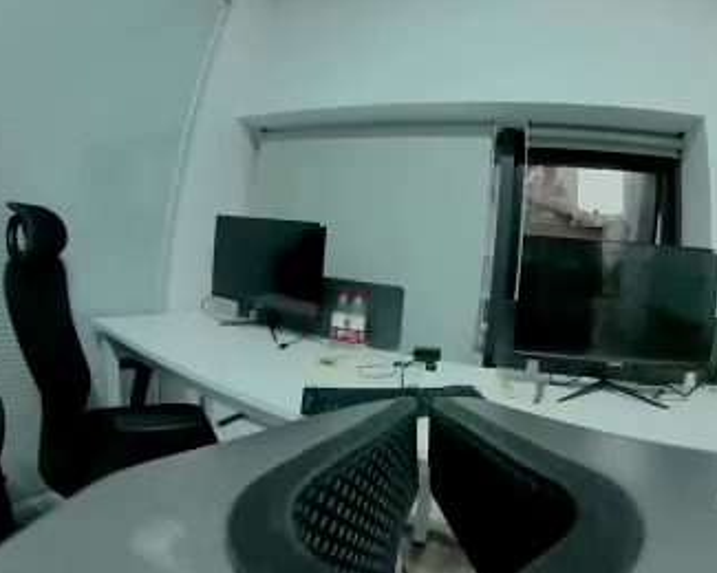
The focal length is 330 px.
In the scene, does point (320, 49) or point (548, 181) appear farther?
point (320, 49)

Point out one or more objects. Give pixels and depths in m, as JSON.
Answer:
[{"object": "keyboard", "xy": [349, 395], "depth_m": 0.775}]

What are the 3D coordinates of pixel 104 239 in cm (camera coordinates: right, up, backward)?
(-98.9, 15.2, -116.0)

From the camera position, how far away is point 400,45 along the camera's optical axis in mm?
1231

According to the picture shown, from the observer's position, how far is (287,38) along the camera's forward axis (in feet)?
4.91

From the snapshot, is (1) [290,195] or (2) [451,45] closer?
(2) [451,45]

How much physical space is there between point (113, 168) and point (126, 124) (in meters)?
0.18

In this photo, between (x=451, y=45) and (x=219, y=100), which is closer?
(x=451, y=45)

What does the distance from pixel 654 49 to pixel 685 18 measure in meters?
0.27

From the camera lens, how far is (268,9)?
5.085 ft

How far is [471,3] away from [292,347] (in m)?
1.62

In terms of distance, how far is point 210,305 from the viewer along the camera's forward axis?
5.279 feet

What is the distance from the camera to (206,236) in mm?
1592

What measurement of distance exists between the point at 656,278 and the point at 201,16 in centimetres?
212.4

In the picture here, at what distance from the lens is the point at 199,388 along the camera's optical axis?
870 mm

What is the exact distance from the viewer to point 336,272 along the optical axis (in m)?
1.53

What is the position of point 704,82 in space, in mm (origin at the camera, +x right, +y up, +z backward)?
(1317, 751, -709)

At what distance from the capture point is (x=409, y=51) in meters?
1.21
